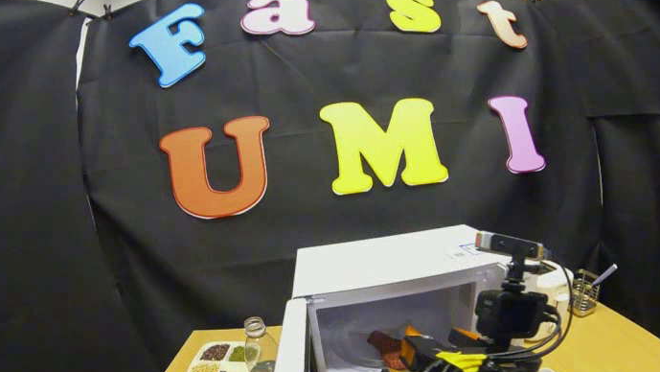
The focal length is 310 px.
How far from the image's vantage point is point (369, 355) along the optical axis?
19.06 inches

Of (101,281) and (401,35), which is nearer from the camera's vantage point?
(101,281)

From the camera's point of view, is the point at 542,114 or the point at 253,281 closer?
the point at 253,281

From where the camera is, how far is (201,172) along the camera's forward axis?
76.8 cm

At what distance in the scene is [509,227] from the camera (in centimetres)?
86.1

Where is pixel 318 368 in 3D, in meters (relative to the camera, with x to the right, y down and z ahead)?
(-0.014, 0.322, 0.400)

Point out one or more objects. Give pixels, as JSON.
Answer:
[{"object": "wooden bench", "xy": [620, 364]}]

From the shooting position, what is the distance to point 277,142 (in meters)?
0.81

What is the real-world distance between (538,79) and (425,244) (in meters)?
0.87

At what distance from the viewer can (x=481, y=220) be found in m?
0.84

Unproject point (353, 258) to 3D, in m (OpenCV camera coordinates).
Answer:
(0.044, 0.145, 0.529)

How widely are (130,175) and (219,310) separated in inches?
19.64

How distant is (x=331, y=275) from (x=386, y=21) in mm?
899

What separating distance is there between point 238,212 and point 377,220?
37.9cm

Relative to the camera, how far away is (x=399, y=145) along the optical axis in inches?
33.68

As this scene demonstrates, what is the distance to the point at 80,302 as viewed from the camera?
1.786ft

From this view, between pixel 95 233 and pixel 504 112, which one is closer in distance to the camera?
pixel 95 233

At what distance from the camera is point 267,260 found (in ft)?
2.53
